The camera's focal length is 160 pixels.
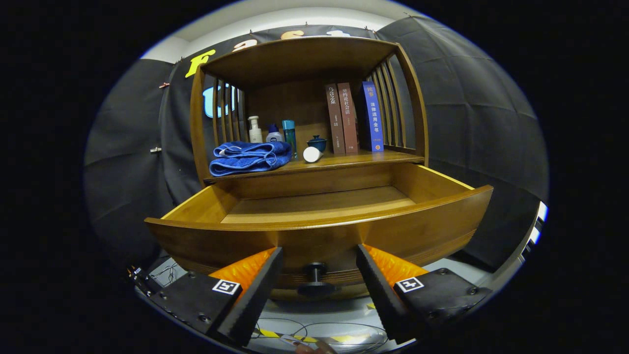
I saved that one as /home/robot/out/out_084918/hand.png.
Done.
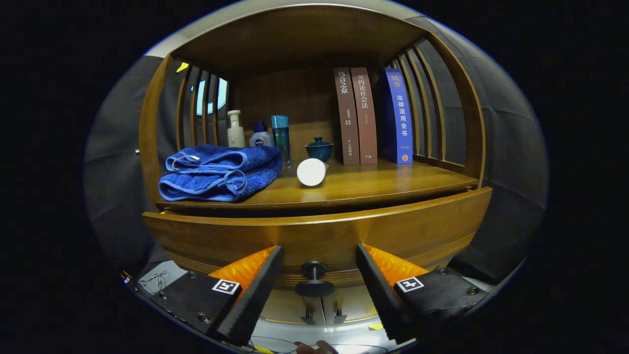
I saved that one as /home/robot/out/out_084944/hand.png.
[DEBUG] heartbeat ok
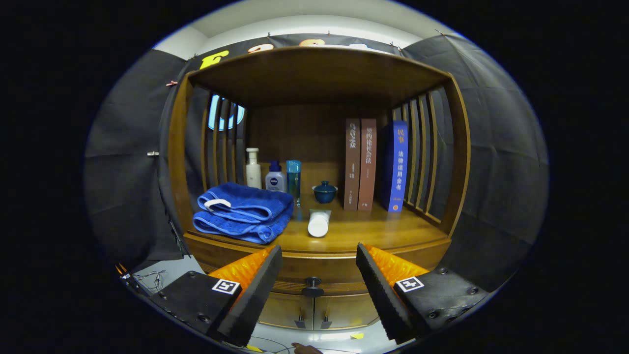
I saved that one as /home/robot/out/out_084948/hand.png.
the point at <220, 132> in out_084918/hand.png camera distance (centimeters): 41
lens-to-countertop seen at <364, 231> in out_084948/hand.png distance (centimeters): 29
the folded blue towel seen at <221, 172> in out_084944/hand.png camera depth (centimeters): 17
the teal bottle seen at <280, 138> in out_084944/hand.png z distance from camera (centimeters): 36
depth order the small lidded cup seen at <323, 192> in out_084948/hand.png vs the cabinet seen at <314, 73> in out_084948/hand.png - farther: small lidded cup
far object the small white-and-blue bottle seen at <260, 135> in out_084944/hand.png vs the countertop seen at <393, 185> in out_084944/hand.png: small white-and-blue bottle
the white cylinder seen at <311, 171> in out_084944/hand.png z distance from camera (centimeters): 20
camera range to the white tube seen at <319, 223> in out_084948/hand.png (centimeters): 28
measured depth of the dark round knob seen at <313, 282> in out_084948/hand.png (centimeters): 21
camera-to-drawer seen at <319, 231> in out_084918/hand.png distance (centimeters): 13
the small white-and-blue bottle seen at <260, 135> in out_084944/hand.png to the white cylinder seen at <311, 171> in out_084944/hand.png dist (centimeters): 25
